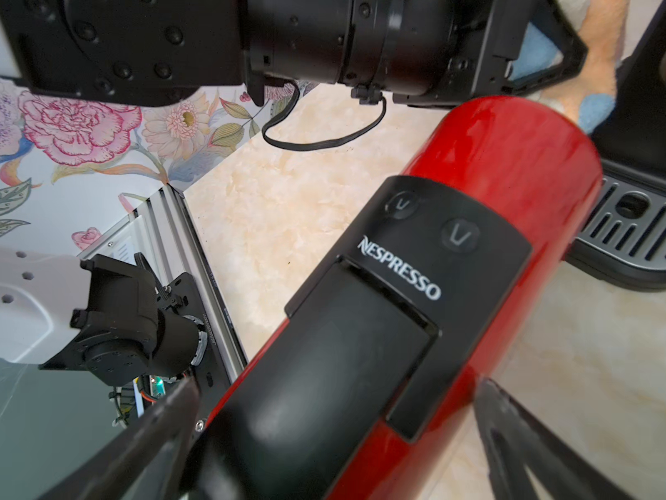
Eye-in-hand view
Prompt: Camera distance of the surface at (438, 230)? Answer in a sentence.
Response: The distance between the lens and the surface at (438, 230) is 9.8 cm.

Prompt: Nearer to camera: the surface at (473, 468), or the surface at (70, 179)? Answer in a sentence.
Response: For the surface at (473, 468) versus the surface at (70, 179), closer to the camera is the surface at (473, 468).

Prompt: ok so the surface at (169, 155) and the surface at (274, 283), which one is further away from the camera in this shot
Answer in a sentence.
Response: Between the surface at (169, 155) and the surface at (274, 283), the greater distance from the camera belongs to the surface at (169, 155).

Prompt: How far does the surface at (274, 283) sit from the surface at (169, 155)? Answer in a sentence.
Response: The 3D distance between the surface at (169, 155) and the surface at (274, 283) comes to 34.4 cm.

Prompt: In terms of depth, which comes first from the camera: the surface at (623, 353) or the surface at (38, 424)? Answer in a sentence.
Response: In this photo, of the surface at (623, 353) and the surface at (38, 424), the one closer to the camera is the surface at (623, 353).

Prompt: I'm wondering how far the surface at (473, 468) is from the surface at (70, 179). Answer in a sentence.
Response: Measured in 3D, the distance from the surface at (70, 179) to the surface at (473, 468) is 64.8 cm.

